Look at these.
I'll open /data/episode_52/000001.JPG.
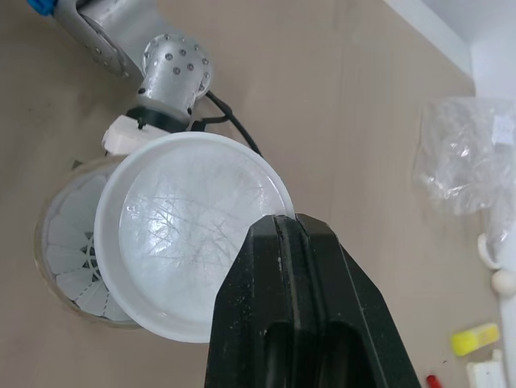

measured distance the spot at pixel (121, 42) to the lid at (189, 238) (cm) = 18.3
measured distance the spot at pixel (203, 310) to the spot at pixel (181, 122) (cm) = 16.3
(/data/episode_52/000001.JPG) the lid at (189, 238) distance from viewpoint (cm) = 10.8
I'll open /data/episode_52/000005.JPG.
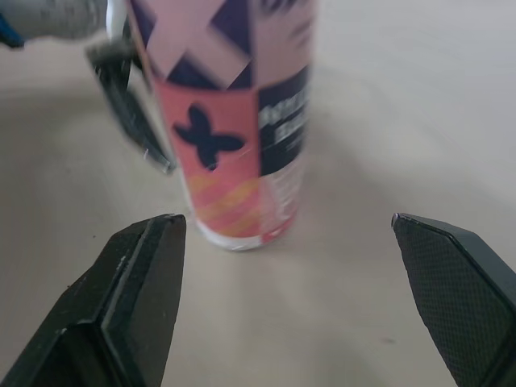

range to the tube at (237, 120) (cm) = 11.8
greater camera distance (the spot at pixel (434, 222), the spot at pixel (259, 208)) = spot at pixel (259, 208)
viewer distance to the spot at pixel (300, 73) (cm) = 11.7
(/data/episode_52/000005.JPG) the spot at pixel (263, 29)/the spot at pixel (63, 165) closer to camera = spot at pixel (263, 29)
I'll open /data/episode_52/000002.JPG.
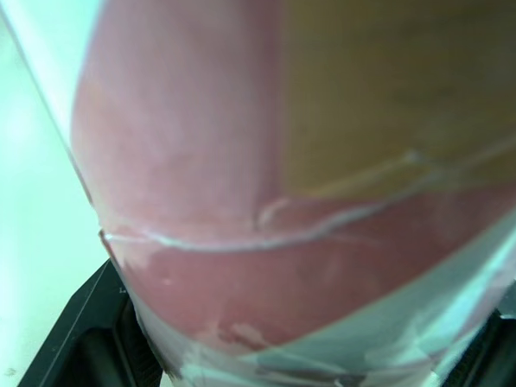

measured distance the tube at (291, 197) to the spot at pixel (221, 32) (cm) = 3.5
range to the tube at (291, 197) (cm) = 6.8
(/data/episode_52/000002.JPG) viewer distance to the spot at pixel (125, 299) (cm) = 6.4
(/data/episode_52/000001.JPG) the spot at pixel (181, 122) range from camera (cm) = 23.5
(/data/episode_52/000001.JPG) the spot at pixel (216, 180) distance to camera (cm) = 10.8
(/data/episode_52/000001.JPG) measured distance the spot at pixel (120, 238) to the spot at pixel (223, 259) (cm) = 3.5
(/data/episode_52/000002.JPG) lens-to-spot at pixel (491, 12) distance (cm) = 7.3
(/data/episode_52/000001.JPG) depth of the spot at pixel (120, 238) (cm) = 10.3
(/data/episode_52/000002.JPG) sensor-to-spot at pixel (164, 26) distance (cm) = 6.7
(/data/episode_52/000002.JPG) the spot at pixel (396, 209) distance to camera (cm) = 6.8
